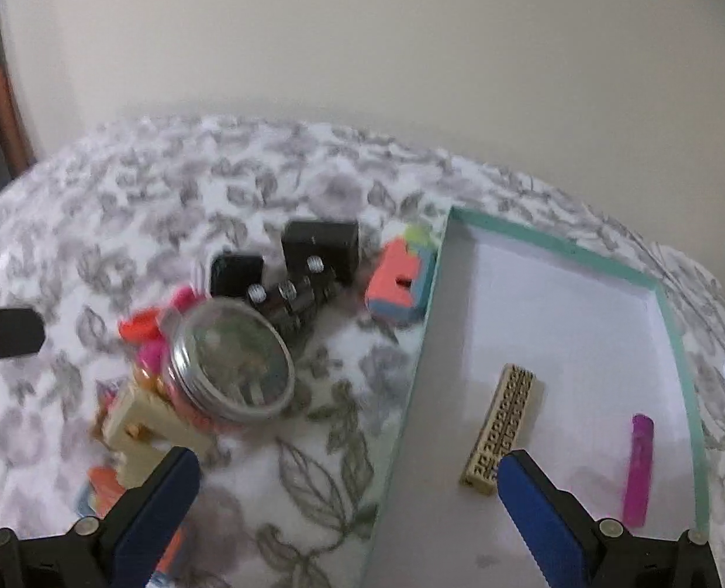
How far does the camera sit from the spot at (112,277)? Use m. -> about 0.270 m
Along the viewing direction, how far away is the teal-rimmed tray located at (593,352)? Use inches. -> about 9.5 in
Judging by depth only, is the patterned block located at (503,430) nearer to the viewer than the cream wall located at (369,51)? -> yes
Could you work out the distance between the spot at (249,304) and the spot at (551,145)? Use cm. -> about 43.9 cm
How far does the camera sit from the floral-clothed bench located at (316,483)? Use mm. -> about 171 mm
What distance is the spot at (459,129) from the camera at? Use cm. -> about 45.7 cm
